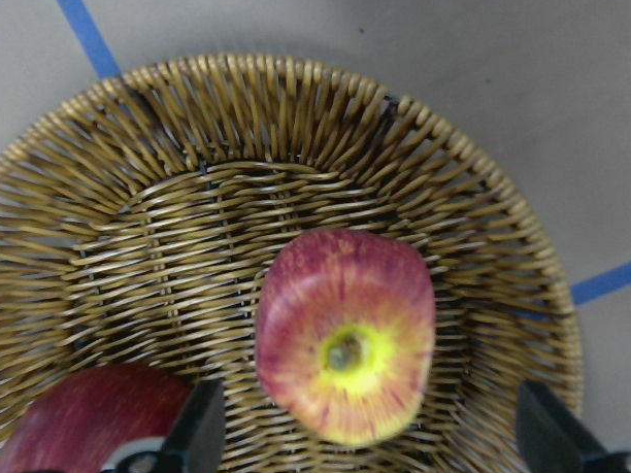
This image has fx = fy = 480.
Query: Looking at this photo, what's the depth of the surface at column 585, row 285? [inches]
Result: Looking through the camera, the surface at column 585, row 285 is about 8.2 inches away.
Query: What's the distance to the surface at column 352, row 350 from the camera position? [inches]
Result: The depth at the surface at column 352, row 350 is 5.9 inches.
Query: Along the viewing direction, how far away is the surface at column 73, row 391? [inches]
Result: From where the picture was taken, the surface at column 73, row 391 is about 6.6 inches away.
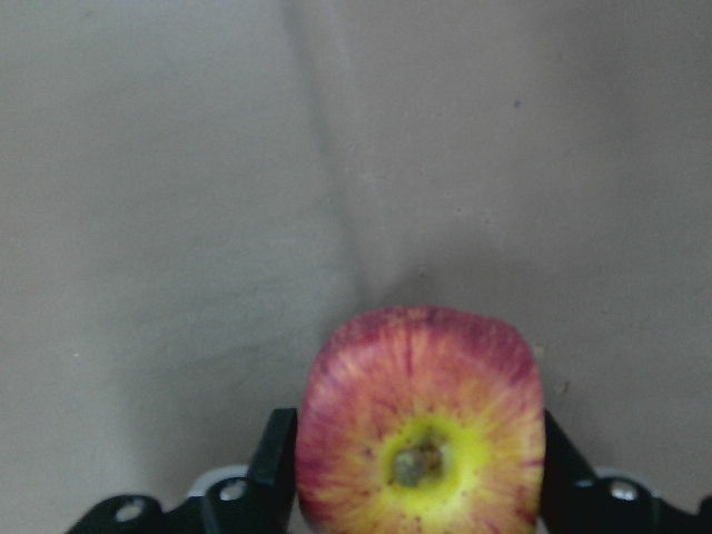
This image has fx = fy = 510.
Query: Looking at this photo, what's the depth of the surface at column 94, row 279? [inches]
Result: Looking through the camera, the surface at column 94, row 279 is about 6.8 inches away.
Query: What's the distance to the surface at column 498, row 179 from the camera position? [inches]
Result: The depth at the surface at column 498, row 179 is 6.2 inches.
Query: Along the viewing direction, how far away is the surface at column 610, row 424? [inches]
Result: From where the picture was taken, the surface at column 610, row 424 is about 6.2 inches away.
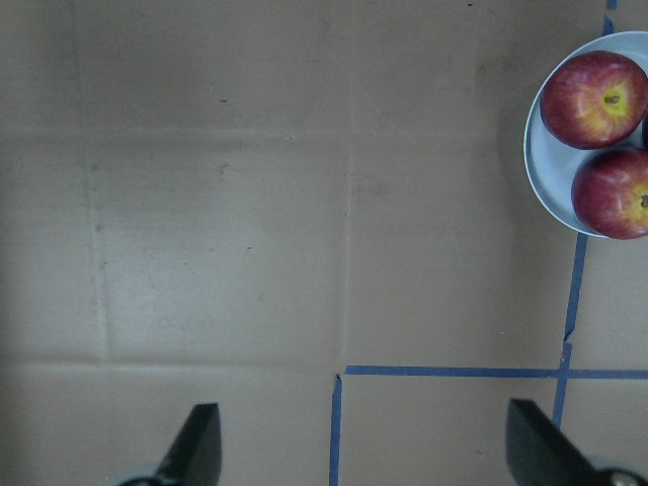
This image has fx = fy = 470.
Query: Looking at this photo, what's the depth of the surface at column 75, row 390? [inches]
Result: Looking through the camera, the surface at column 75, row 390 is about 19.5 inches away.
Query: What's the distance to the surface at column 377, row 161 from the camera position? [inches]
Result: The depth at the surface at column 377, row 161 is 17.6 inches.
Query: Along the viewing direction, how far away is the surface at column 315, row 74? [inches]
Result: From where the picture was taken, the surface at column 315, row 74 is about 17.0 inches away.
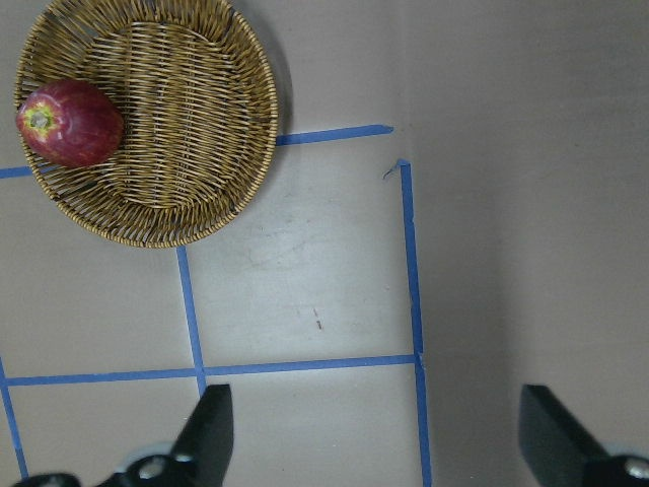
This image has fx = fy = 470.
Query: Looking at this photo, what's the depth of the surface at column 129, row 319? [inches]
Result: Looking through the camera, the surface at column 129, row 319 is about 20.0 inches away.
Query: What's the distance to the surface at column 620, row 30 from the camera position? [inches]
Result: The depth at the surface at column 620, row 30 is 16.7 inches.
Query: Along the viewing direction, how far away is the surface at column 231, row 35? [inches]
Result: From where the picture was taken, the surface at column 231, row 35 is about 16.7 inches away.
